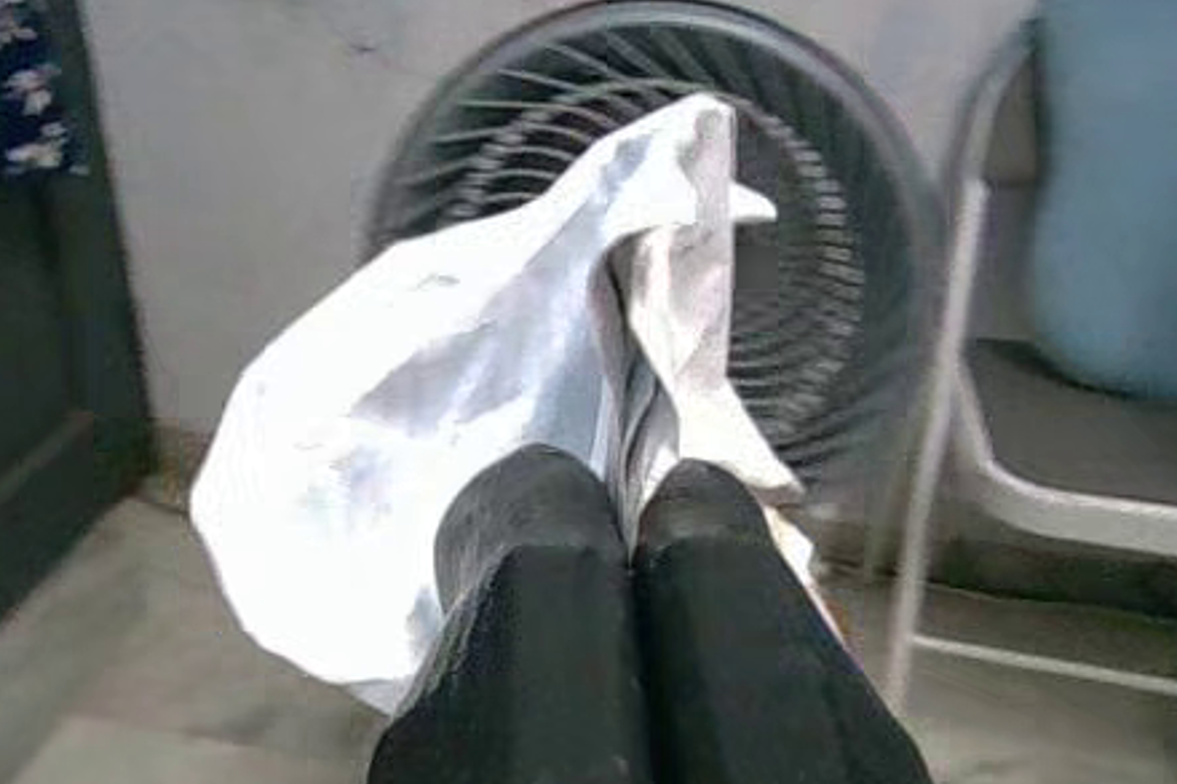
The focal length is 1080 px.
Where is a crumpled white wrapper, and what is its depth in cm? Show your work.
Pixel: (493, 367)
Endpoints: (191, 512), (727, 344)
Span in the image = sqrt((727 - 191)^2 + (512 - 344)^2) = 562 px
True span ≈ 5.9 cm
Depth = focal length * true span / span in the image = 1080 * 5.9 / 562 = 11.3 cm
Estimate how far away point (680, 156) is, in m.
0.114
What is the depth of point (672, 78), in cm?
47.0
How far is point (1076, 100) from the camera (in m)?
0.955
